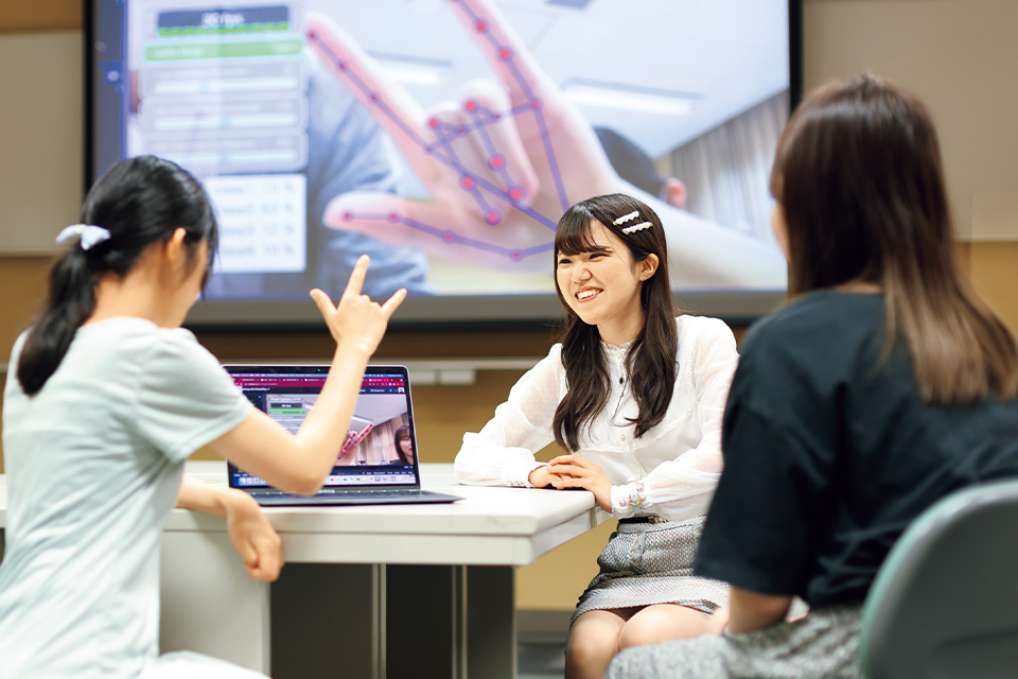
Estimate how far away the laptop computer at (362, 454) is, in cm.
145.8
